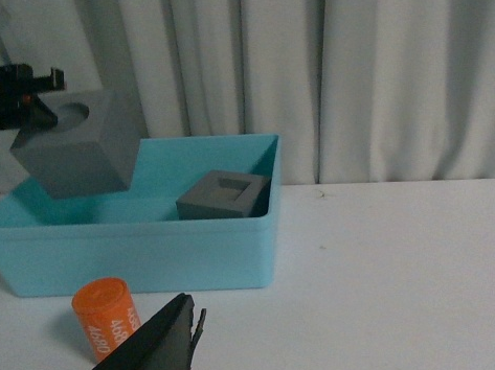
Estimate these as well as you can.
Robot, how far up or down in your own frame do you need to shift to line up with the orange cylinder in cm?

18.2 centimetres down

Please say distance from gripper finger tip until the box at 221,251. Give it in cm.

36.4 centimetres

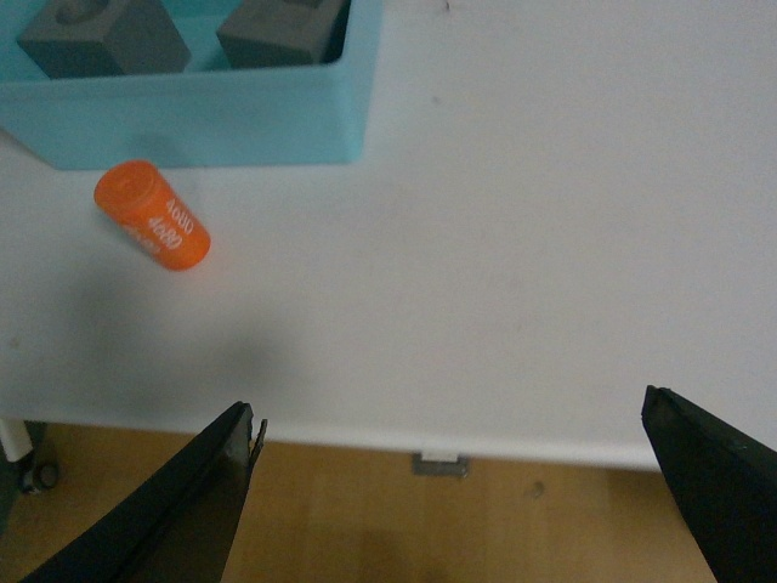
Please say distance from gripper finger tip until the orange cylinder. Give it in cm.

29.7 centimetres

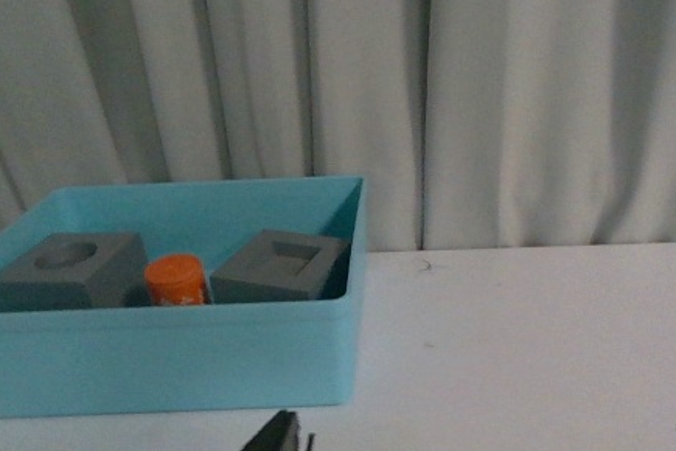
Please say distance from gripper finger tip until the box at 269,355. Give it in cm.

37.1 centimetres

